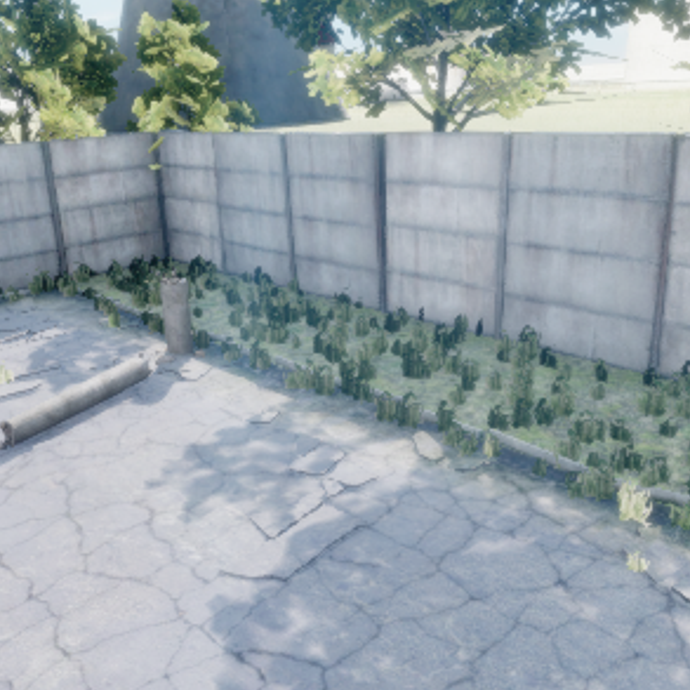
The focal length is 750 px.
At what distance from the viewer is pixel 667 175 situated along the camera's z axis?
11737 millimetres

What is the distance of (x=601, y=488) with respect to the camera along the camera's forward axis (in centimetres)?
883

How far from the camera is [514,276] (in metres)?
14.0

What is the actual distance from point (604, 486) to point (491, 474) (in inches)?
51.8

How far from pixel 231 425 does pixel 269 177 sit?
28.3 ft

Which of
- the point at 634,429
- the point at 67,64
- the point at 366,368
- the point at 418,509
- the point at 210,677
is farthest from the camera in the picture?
the point at 67,64

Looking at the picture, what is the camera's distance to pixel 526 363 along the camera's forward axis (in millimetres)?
12267

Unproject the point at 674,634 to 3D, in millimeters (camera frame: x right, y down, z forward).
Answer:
(2845, 2532, 6842)

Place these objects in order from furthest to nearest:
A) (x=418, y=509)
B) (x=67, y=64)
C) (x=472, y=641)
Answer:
(x=67, y=64), (x=418, y=509), (x=472, y=641)

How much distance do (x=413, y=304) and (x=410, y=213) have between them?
1.90 metres

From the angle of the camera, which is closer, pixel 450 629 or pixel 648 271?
pixel 450 629

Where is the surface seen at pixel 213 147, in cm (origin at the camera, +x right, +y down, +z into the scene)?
(-345, -509, 1924)

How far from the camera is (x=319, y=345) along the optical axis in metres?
14.0

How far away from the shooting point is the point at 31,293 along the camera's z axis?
747 inches

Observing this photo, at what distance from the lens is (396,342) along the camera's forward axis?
13719 mm

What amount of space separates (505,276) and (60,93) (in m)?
14.9

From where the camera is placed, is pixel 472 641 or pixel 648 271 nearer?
pixel 472 641

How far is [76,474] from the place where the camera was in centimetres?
968

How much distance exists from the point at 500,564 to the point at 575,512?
4.66ft

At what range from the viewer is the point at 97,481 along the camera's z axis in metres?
9.50

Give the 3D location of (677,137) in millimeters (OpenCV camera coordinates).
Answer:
(4745, -2997, 11472)

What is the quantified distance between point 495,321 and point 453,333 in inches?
32.6

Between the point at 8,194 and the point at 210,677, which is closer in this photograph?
the point at 210,677
